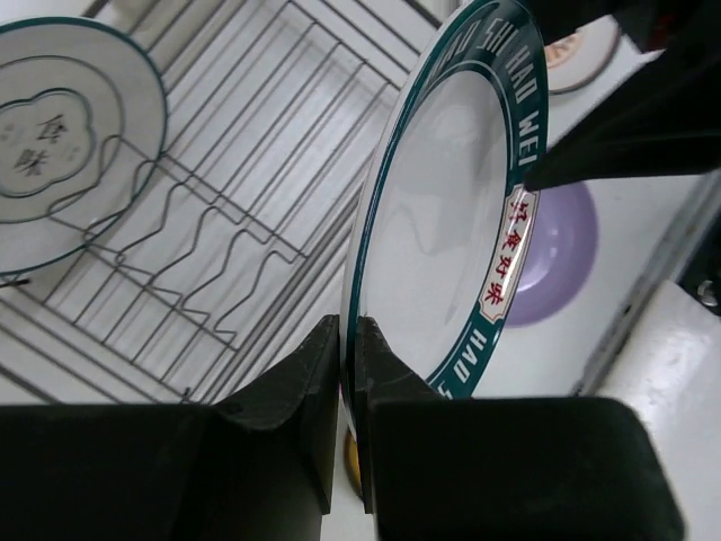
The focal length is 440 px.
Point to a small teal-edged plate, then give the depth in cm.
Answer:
[62,135], 31.7 cm

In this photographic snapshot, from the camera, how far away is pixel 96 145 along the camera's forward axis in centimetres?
34.9

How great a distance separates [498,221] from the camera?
0.255 m

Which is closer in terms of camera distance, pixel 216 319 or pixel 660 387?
pixel 216 319

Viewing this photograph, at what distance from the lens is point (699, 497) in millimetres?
532

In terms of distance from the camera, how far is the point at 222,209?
0.430 m

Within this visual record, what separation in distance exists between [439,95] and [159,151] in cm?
31.5

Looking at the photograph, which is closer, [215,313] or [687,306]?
[215,313]

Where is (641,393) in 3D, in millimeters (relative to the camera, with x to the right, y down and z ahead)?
(329, 138, 517)

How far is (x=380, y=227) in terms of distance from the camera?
173 millimetres

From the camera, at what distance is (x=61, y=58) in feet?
0.892

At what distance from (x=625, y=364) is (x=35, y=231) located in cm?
60.8

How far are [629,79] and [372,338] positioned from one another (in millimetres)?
143

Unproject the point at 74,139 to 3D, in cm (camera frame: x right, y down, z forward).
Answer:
(-21.7, -10.3, 32.8)

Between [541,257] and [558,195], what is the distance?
70 mm

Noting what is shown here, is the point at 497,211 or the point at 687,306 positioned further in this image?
the point at 687,306

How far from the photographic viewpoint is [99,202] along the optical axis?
39.6 cm

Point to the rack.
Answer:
(259, 169)

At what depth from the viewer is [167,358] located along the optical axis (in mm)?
421
